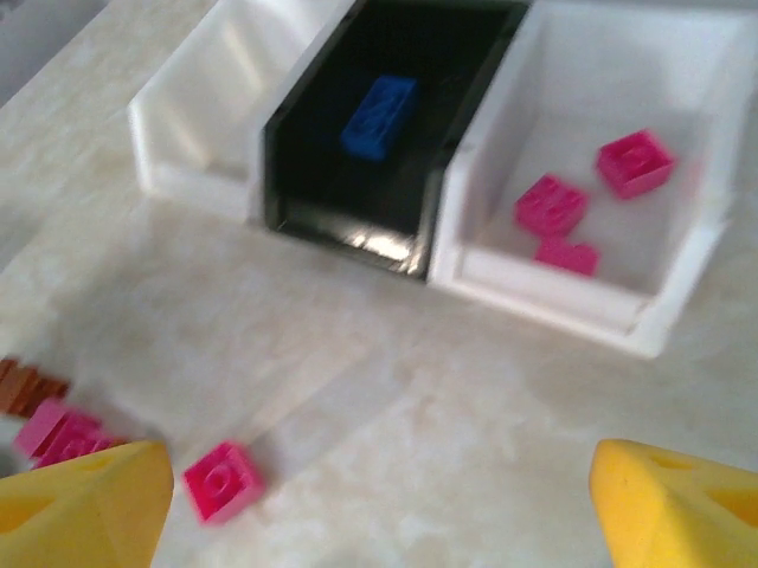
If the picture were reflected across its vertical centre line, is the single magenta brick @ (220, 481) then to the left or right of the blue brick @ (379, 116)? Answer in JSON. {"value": "right"}
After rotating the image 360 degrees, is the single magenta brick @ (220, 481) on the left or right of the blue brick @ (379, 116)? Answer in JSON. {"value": "left"}
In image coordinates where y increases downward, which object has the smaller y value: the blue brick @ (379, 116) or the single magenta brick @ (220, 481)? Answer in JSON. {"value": "the blue brick"}
